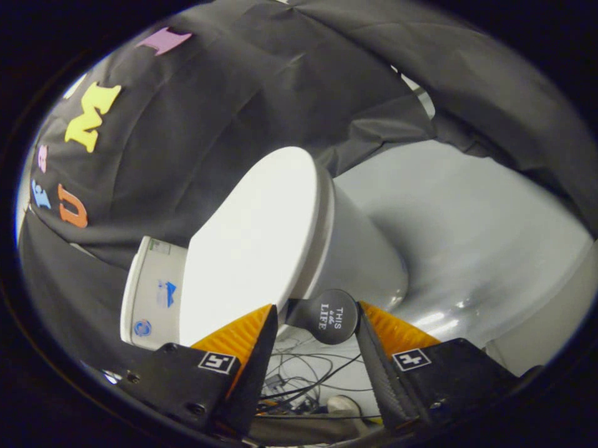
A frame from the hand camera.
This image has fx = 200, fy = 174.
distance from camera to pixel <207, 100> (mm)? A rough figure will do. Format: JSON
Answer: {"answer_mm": 594}
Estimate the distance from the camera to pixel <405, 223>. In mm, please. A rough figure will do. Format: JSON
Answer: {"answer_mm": 528}
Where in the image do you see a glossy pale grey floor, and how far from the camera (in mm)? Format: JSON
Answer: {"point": [473, 236], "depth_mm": 353}
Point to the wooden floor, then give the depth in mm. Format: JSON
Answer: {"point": null, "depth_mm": null}
